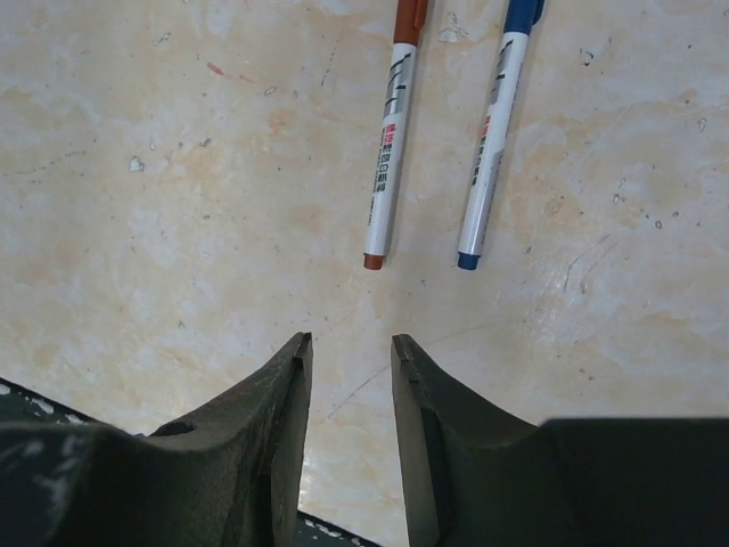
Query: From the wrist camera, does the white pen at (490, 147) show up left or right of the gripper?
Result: Right
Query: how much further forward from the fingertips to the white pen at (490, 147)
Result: 8.3 centimetres
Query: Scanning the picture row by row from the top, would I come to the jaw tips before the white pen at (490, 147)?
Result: No
